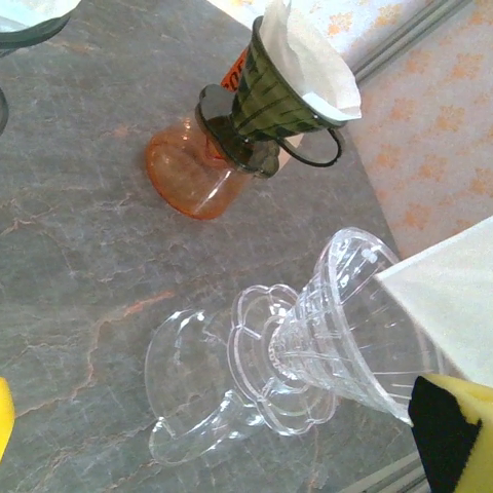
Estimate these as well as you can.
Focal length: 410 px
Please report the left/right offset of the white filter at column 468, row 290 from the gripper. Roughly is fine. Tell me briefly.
About 0.12 m right, I think.

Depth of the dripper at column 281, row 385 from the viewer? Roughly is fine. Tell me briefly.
0.24 m, roughly.

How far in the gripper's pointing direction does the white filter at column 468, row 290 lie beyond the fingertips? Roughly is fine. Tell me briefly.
0.09 m forward.

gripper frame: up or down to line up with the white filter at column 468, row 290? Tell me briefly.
The gripper should go down.

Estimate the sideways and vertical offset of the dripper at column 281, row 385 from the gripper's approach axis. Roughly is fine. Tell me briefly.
Shift 0.04 m right and 0.11 m down.

